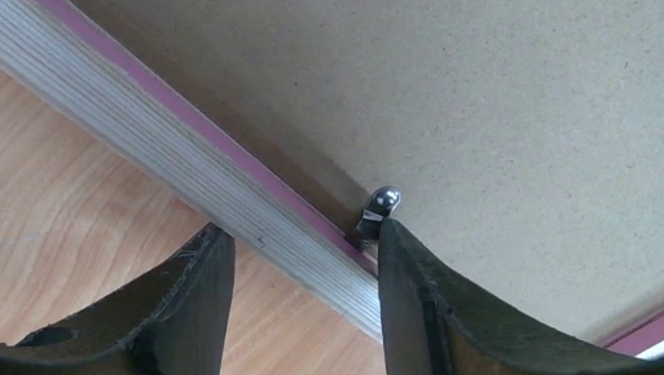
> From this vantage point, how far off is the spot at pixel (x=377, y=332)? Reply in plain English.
I'd estimate 16 cm.
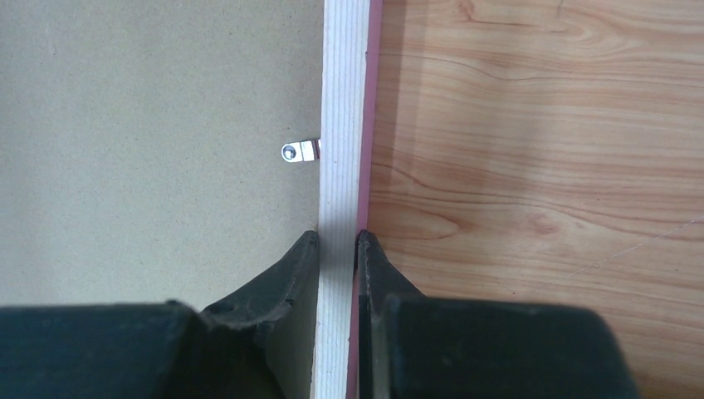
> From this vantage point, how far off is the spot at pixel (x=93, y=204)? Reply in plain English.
I'd estimate 19 cm.
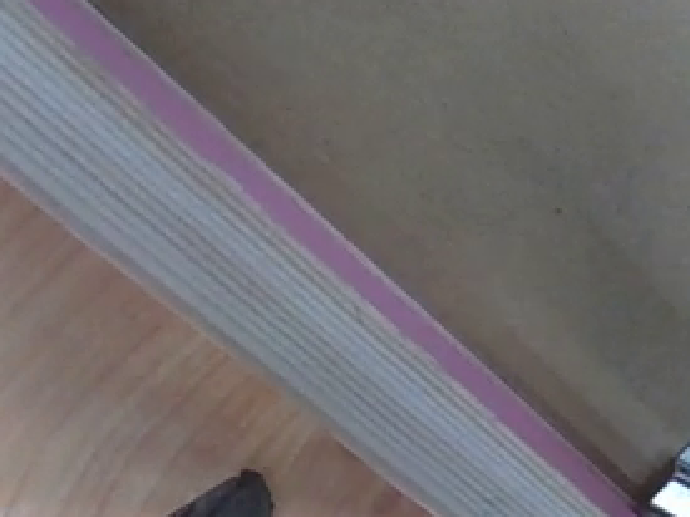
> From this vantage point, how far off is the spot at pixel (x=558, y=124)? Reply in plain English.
I'd estimate 13 cm.
